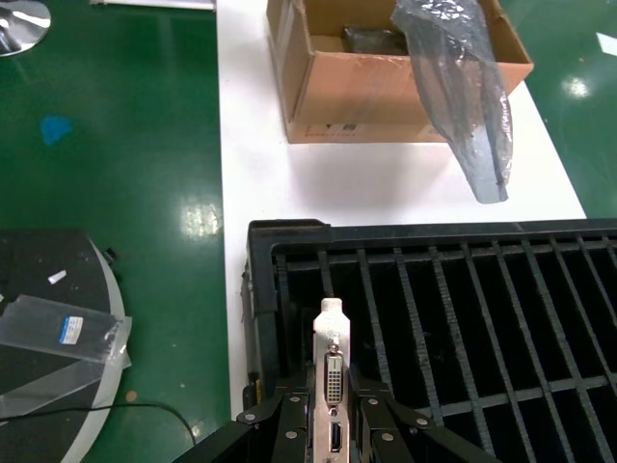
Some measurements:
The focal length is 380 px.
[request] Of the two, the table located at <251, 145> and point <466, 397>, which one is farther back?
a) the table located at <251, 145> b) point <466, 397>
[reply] a)
